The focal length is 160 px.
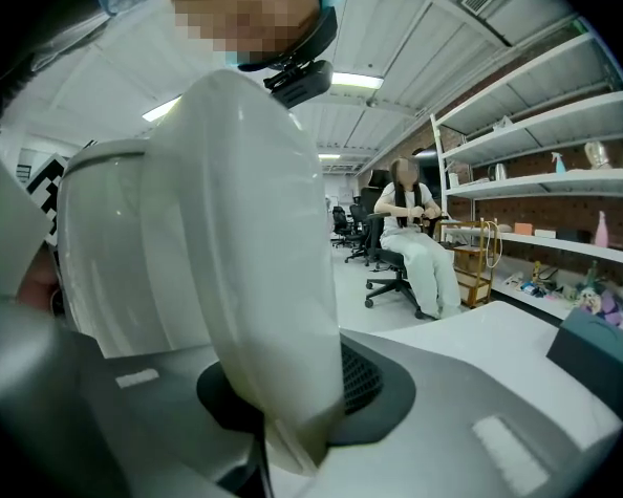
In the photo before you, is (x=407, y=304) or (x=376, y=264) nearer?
(x=407, y=304)

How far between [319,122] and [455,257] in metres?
3.450

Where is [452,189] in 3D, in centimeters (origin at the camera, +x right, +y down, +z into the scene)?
(147.1, -62.8, 127.2)

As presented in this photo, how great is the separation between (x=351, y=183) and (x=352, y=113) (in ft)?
7.963

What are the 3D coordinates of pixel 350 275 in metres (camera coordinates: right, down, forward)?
(0.499, 0.333, 1.965)

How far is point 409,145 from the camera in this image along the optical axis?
2.610 metres

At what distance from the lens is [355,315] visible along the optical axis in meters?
1.075

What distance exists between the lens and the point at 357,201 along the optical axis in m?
3.002

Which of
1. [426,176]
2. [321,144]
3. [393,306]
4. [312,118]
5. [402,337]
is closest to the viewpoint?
[402,337]

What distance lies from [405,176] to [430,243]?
20.20 inches

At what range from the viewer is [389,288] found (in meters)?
1.235

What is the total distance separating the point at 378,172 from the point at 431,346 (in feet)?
5.064

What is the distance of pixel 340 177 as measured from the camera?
4.777 metres

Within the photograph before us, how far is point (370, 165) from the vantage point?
4.240 metres

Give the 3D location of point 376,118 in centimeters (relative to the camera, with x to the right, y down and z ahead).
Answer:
(133.3, -270.7, 261.5)

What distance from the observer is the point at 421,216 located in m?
1.005

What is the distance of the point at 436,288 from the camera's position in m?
0.869

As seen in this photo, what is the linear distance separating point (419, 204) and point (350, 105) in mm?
2298

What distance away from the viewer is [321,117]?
2691 millimetres

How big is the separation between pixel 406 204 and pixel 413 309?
801 millimetres

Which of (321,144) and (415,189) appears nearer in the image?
(415,189)

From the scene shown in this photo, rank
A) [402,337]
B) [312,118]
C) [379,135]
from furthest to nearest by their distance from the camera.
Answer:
[379,135], [312,118], [402,337]

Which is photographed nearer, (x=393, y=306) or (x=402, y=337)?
(x=402, y=337)
